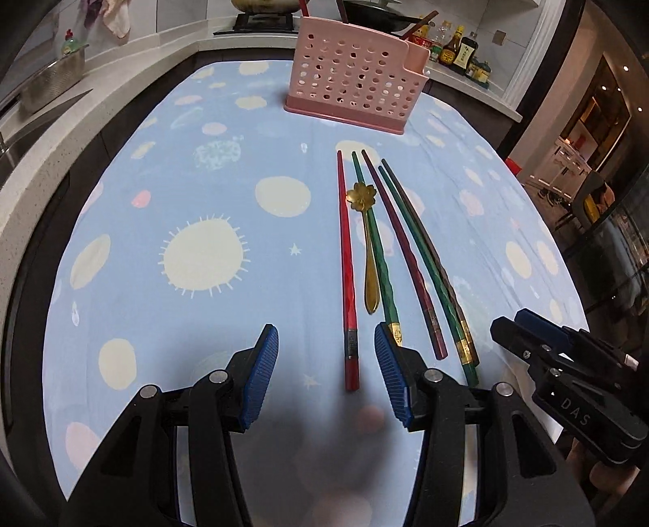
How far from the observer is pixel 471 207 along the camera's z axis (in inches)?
10.56

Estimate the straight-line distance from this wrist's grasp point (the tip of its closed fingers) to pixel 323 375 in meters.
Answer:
0.035

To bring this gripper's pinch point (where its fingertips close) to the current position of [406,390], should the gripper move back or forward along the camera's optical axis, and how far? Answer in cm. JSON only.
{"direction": "back", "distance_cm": 5.9}

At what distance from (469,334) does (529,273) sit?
159mm

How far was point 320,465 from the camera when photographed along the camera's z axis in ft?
0.360

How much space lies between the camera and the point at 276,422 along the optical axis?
0.120 m

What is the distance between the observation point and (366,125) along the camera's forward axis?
32.0 cm

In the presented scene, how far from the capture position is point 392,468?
113mm

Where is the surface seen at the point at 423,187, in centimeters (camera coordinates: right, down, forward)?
(11.4, -8.8, 26.4)

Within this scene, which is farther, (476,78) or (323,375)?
(476,78)

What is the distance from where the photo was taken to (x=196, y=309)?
0.476 ft

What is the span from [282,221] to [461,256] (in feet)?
0.561

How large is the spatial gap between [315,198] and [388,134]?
0.190 m

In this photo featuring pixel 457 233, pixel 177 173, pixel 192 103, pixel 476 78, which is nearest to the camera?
pixel 177 173

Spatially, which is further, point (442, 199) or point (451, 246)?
point (442, 199)

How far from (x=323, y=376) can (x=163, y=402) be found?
0.097 meters

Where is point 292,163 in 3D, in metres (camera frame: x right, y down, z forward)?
(-0.033, -0.100, 0.237)

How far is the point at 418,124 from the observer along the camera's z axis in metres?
0.374

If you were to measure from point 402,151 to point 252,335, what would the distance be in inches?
11.31

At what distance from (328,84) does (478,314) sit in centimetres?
32.1

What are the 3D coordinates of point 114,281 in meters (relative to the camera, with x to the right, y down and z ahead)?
(-0.157, 0.014, 0.136)

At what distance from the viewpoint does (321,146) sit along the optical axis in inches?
10.44

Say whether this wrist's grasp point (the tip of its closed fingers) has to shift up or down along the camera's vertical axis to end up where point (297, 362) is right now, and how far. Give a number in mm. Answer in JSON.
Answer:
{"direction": "down", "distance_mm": 25}

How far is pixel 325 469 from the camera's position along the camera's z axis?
4.27 inches

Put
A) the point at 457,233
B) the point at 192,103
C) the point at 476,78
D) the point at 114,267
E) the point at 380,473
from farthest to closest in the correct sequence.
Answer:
the point at 476,78
the point at 192,103
the point at 457,233
the point at 114,267
the point at 380,473

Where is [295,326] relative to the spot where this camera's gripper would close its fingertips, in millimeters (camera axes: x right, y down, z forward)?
(-18, 6, 24)

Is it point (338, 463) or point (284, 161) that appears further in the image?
point (284, 161)
